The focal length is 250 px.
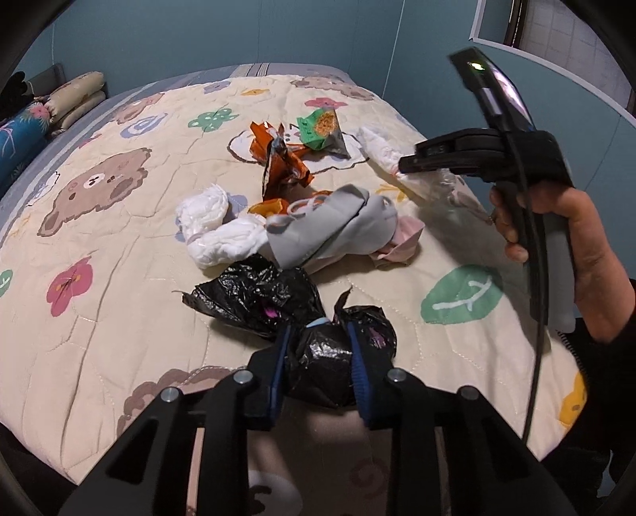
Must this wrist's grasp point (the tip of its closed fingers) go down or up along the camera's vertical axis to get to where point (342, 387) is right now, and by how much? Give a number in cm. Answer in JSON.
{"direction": "down", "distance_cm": 2.0}

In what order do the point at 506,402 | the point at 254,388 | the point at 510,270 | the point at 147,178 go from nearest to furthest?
1. the point at 254,388
2. the point at 506,402
3. the point at 510,270
4. the point at 147,178

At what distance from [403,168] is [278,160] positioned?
0.118 meters

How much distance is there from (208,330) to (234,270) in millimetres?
44

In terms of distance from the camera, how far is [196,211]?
18.8 centimetres

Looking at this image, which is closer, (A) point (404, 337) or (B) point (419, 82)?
(A) point (404, 337)

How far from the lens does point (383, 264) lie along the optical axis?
7.57 inches

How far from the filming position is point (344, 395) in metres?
0.106

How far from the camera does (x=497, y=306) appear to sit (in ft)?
0.551

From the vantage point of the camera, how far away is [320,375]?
102 mm

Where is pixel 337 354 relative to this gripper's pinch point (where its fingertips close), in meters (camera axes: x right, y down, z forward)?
(0.009, 0.002, -0.028)

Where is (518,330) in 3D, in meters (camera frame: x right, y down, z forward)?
(0.172, 0.052, 0.152)

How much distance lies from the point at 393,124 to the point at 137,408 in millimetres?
524

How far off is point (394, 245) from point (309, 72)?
1.174m

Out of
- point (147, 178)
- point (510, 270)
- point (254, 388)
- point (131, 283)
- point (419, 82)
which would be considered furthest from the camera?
point (419, 82)

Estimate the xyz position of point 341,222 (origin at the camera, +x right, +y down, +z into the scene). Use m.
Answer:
(0.015, -0.030, 0.155)

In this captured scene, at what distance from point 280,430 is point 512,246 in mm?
202

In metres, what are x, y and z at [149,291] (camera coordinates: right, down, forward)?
(-0.134, 0.017, 0.160)

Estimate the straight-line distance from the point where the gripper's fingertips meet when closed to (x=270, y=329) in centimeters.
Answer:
2.7

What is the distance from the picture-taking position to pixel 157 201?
0.754 feet

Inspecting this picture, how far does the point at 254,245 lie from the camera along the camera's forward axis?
152 mm

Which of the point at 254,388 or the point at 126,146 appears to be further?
the point at 126,146

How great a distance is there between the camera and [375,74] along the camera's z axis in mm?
1222

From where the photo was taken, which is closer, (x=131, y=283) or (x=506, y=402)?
(x=506, y=402)

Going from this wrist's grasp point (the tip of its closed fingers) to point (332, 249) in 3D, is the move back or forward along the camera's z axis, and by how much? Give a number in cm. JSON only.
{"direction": "forward", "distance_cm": 3.3}

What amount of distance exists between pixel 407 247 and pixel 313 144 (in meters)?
0.183

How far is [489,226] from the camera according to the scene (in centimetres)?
23.9
